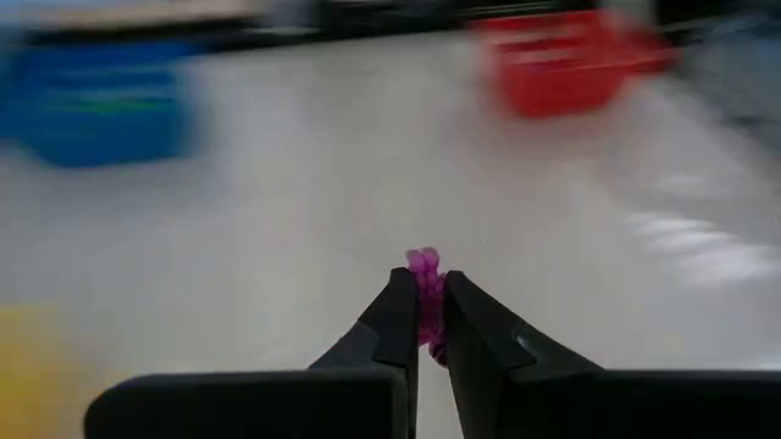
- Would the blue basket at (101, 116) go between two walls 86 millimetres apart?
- no
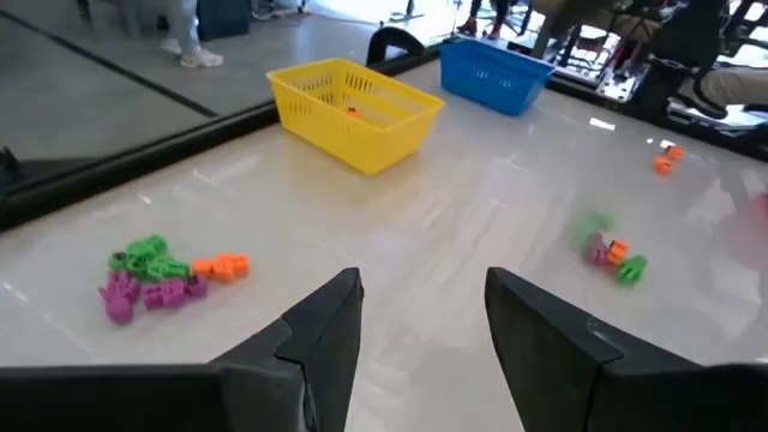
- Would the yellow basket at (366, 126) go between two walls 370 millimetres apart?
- yes
